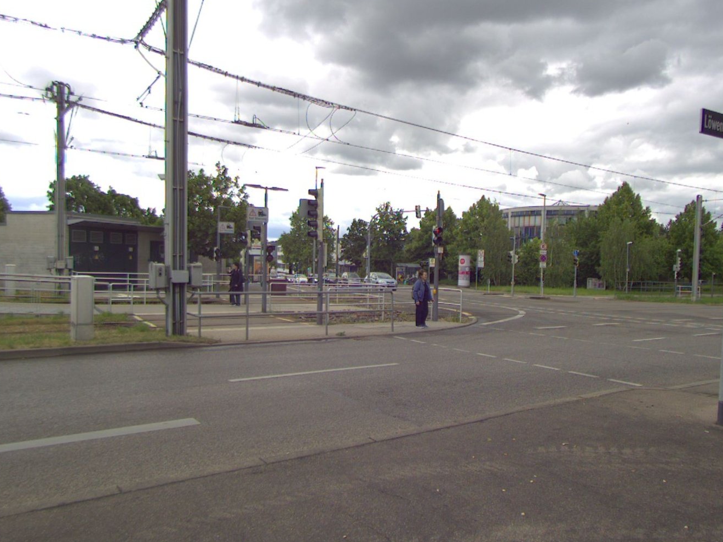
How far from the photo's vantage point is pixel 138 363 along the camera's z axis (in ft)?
26.3

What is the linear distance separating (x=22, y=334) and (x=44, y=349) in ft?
8.03

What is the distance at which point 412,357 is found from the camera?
913 cm

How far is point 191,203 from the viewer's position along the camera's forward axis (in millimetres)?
30535

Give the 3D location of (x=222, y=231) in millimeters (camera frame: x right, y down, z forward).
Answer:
(-8015, -2160, 30835)

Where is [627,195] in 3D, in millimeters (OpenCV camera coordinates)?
(32604, -8864, 67131)

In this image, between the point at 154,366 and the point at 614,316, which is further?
the point at 614,316

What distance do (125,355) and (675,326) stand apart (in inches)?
596

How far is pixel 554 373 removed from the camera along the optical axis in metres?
8.07

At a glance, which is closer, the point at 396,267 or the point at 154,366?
the point at 154,366

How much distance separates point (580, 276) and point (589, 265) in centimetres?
169

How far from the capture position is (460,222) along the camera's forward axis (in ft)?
255

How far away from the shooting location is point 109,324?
13.3 meters

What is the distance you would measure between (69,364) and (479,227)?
58.1 metres

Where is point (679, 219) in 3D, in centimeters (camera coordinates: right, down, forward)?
(3930, -608, 6789)

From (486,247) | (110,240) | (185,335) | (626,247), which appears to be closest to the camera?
(185,335)

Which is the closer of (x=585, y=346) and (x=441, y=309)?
(x=585, y=346)

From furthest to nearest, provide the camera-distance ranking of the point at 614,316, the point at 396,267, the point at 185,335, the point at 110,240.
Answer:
the point at 396,267, the point at 110,240, the point at 614,316, the point at 185,335

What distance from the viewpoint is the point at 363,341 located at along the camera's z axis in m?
11.0

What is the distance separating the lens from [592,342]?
1176cm

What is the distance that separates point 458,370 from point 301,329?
530cm

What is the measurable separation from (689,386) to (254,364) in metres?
6.03

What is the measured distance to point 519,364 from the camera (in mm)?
8781
